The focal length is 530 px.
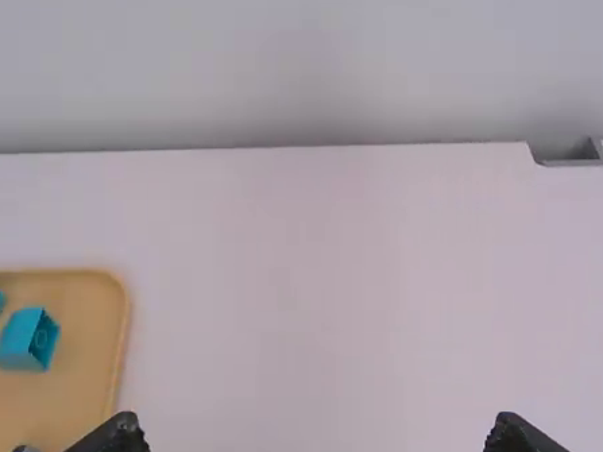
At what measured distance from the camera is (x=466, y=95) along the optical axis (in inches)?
17.88

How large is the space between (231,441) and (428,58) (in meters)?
0.321

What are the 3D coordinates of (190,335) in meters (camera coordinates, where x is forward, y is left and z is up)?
(0.357, 0.075, -0.075)

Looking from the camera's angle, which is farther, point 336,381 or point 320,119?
point 320,119

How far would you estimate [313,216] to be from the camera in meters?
0.419

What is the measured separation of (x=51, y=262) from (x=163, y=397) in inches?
5.60

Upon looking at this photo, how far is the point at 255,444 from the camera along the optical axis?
0.313 meters

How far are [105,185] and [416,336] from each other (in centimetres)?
27.6

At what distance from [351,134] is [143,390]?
0.284 meters

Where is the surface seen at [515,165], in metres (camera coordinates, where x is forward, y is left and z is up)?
(0.451, -0.185, 0.052)

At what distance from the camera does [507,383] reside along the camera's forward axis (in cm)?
33.4

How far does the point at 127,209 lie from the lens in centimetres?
42.4

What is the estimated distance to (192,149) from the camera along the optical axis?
492mm

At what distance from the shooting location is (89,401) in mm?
330

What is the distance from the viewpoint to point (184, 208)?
424mm

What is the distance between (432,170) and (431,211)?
1.78 inches

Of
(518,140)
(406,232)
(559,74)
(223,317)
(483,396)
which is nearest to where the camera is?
(483,396)

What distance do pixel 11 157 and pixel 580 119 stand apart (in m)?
0.508

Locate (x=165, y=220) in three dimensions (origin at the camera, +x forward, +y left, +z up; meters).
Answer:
(0.417, 0.107, 0.004)

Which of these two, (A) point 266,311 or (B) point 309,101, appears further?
(B) point 309,101

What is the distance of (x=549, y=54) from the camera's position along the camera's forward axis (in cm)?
42.4

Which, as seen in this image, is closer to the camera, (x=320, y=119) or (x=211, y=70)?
(x=211, y=70)

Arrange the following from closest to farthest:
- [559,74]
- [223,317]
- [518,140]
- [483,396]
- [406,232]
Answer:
[483,396]
[223,317]
[406,232]
[559,74]
[518,140]
